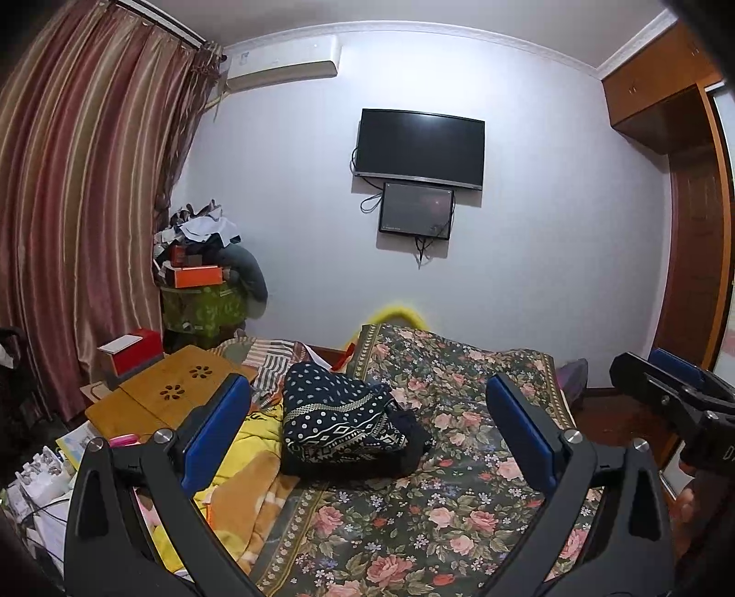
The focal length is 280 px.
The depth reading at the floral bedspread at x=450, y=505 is 13.9 inches.
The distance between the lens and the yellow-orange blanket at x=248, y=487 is 14.7 inches.
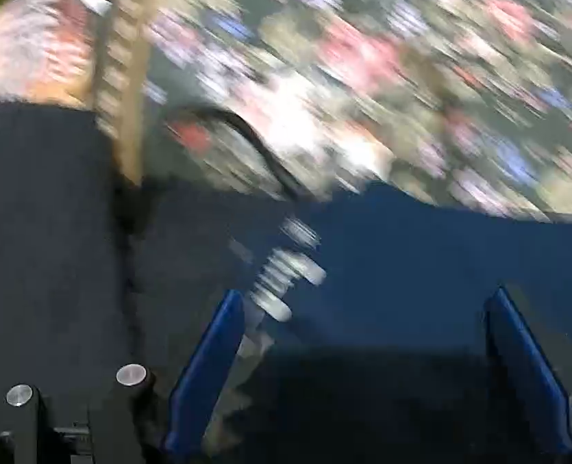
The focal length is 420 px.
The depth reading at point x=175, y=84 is 9.7 inches.
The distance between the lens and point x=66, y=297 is 7.0 inches.
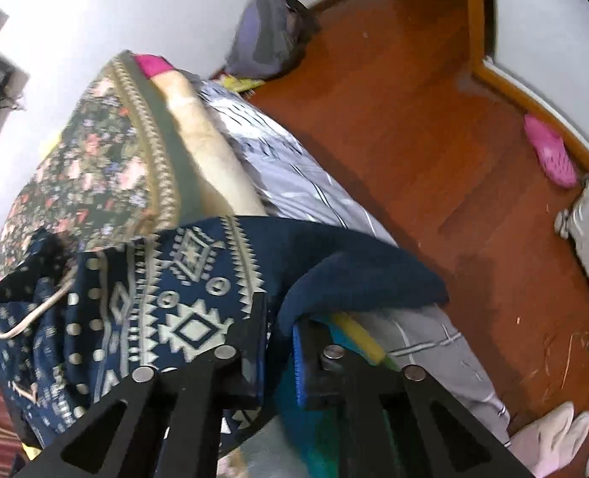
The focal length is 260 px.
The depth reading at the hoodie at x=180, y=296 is 5.2 inches.
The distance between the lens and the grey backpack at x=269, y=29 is 32.3 inches.
